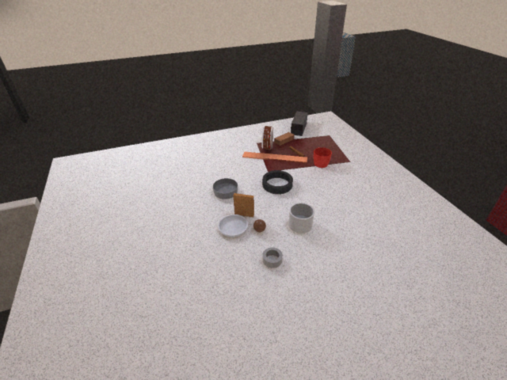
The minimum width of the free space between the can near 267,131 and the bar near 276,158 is 2.0 cm.
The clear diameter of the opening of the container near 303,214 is 5.9 cm.
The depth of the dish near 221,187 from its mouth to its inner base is 1.8 cm.
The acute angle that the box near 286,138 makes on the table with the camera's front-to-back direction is 51 deg.
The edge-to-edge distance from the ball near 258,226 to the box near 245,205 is 3.6 cm.
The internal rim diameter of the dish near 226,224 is 7.4 cm.
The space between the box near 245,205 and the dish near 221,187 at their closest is 6.4 cm.
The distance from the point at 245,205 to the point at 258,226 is 7.7 cm.
